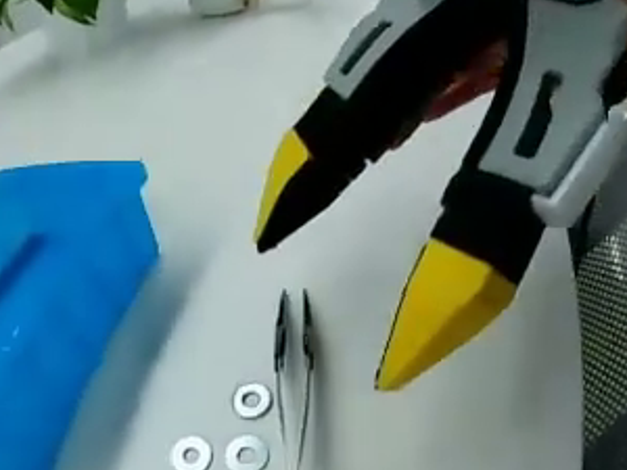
Would you say the point at (93, 97) is behind the point at (203, 370), depth-wise, from the camera's view? (Y/N)
Y
Checking: how far is the point at (442, 247) from my camera right now, in cm? Just the number.
10.7
Answer this for the image: the point at (253, 34) closer to the camera than the point at (414, 443)? (Y/N)
N
Looking at this photo, what's the depth of the point at (7, 326), in cm? Just the number.
19.4
